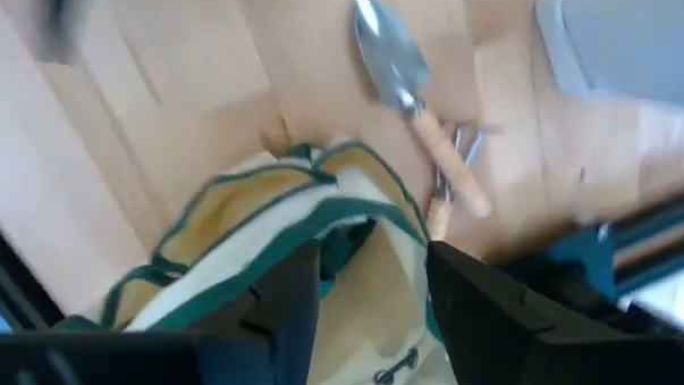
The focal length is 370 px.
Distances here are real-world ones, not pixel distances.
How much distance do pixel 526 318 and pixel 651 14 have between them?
0.663 ft

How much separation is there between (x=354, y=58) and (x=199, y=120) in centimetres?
10.8

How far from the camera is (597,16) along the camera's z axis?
0.702ft

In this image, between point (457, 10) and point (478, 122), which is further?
point (478, 122)

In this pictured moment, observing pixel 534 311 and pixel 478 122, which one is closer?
pixel 534 311

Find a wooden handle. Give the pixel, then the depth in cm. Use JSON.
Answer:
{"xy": [447, 155], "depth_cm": 25.8}

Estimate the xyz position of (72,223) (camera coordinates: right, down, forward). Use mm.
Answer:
(-173, 20, 235)

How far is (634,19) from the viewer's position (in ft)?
0.624

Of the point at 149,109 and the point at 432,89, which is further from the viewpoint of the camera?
the point at 432,89

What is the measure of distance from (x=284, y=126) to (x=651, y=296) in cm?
39.9

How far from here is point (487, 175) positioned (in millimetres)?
293

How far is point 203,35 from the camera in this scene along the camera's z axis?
21.9cm

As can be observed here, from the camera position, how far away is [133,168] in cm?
23.3

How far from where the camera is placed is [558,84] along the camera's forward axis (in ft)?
0.924

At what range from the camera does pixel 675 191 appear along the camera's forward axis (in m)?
0.344

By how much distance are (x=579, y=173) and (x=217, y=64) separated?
0.300m

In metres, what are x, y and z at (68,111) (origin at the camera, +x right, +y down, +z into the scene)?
(-0.161, -0.047, 0.216)

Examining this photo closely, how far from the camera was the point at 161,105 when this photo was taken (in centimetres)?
22.6
